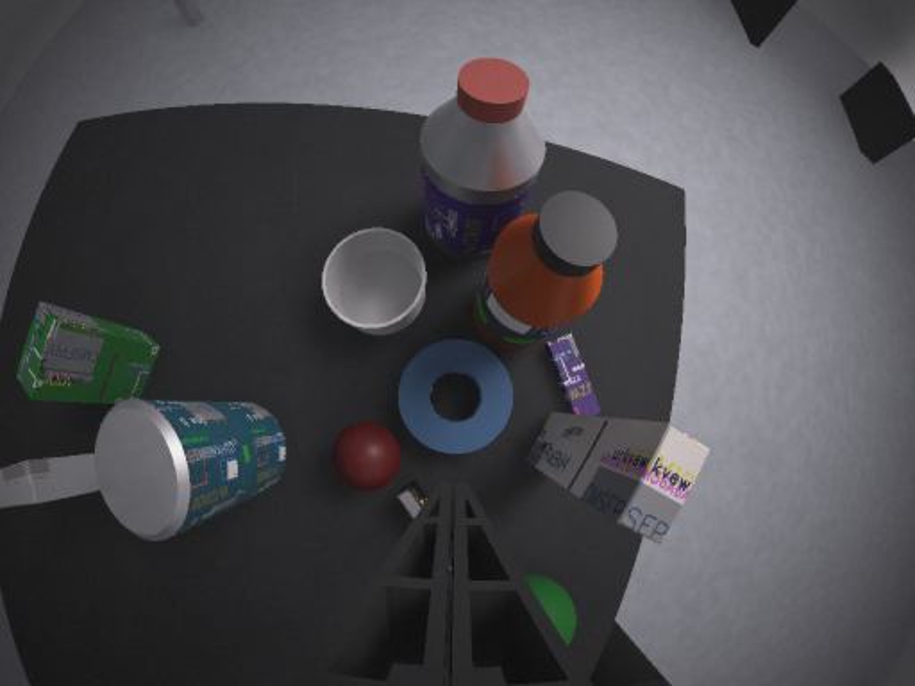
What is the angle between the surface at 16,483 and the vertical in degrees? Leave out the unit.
90
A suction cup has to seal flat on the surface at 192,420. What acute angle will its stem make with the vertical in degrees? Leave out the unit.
90
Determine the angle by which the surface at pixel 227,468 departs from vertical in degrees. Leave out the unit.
0
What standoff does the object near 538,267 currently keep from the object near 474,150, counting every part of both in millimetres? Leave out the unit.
15
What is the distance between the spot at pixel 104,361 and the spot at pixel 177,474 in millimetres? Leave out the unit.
151
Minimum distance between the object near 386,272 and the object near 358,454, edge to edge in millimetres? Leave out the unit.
56
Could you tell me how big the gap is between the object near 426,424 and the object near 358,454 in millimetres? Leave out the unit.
10
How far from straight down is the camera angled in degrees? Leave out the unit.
9
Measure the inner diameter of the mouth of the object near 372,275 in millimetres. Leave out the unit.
60
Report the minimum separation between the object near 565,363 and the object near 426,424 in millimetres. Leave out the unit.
34
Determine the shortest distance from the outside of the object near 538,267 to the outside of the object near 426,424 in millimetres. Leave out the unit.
8
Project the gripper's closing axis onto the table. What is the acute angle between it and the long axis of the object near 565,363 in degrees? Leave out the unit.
67
